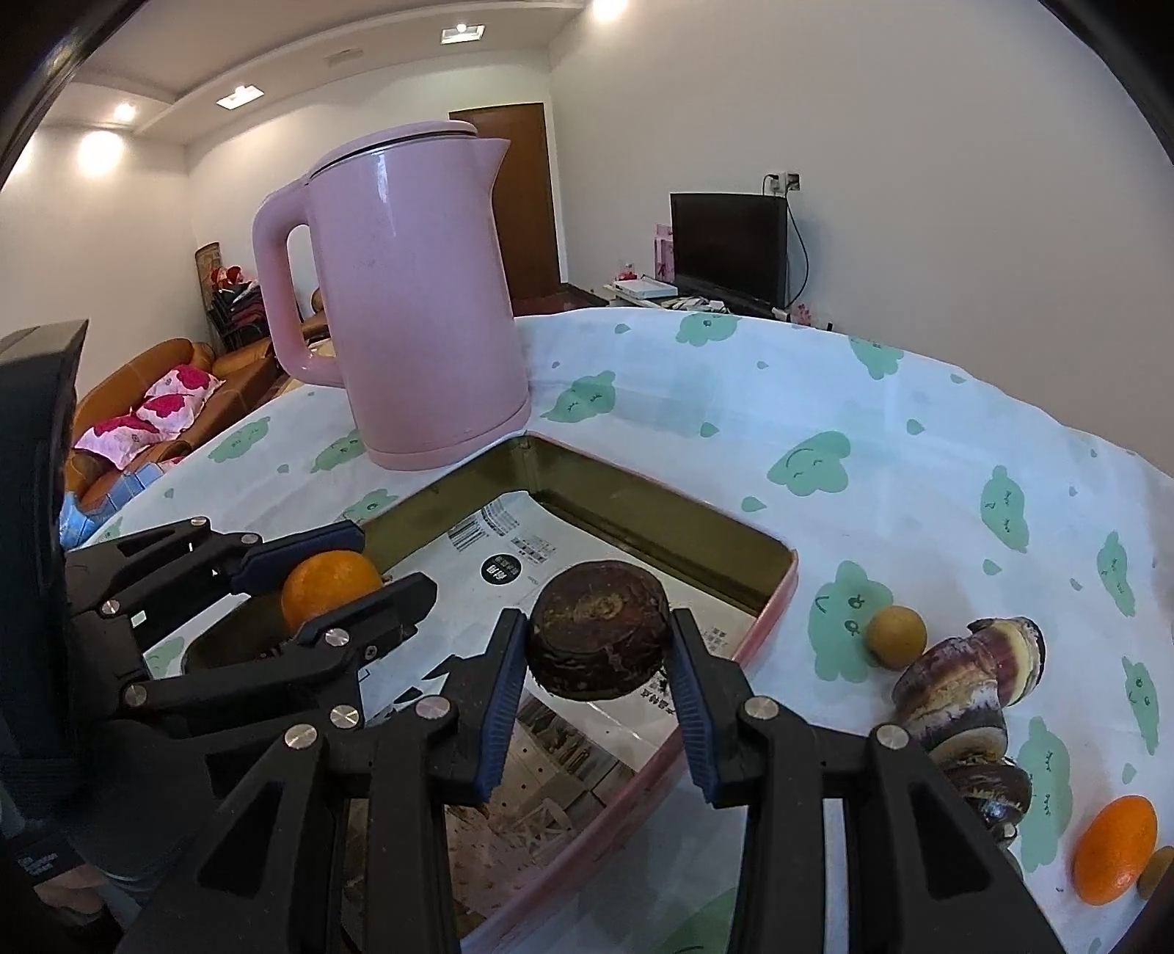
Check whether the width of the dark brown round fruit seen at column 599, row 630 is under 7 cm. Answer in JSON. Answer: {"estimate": true}
